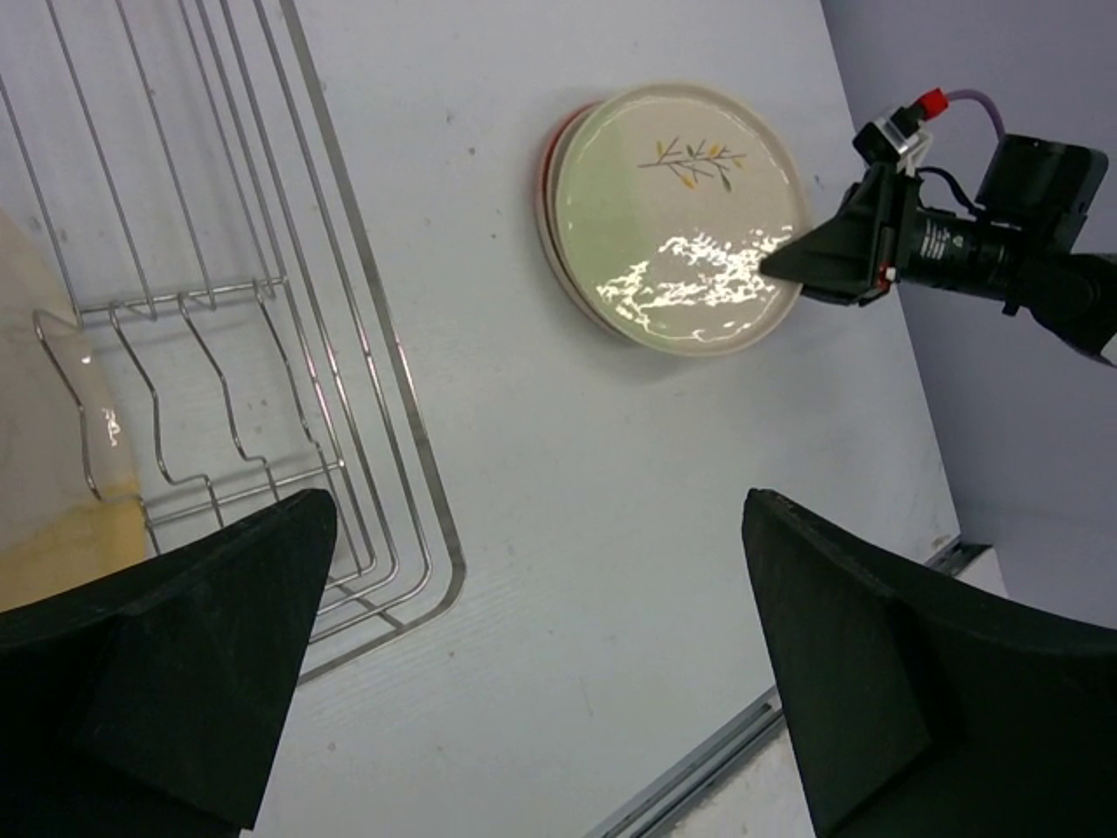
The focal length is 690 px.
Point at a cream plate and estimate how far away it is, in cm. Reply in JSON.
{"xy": [676, 192], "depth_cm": 50.9}
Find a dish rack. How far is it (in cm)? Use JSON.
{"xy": [171, 166], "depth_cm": 37.1}
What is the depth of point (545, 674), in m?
0.470
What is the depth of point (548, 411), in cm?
49.5
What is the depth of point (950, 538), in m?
0.803
